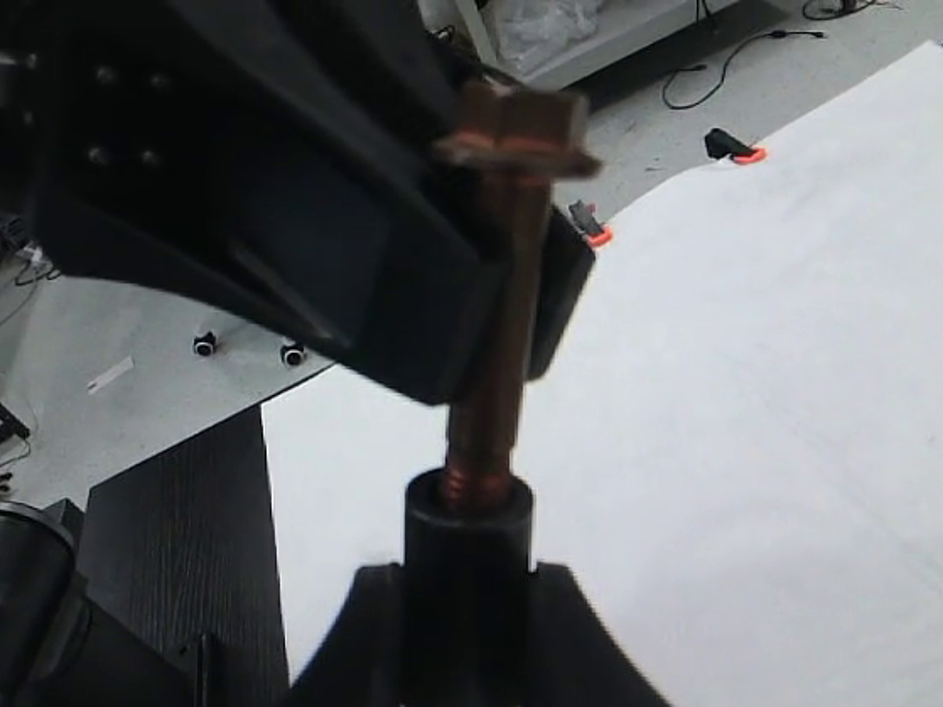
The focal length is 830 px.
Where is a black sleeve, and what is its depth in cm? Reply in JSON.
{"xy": [464, 593], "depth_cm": 10.3}
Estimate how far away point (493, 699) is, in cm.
10.7
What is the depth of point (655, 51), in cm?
238.5
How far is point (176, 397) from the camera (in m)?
2.19
